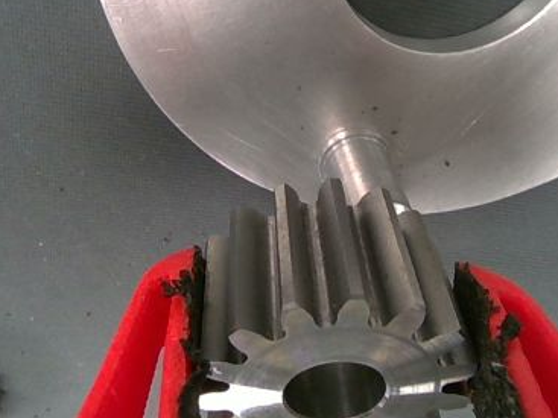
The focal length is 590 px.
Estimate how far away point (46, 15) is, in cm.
11.3
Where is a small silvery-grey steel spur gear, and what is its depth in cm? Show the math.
Location: (336, 347)
Edges: (204, 323), (459, 323)
Apparent span = 459 - 204 = 255 px
Real span ≈ 3.5 cm
Distance = focal length * real span / apparent span = 590 * 3.5 / 255 = 8.1 cm
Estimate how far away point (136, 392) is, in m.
0.070
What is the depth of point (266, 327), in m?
0.078
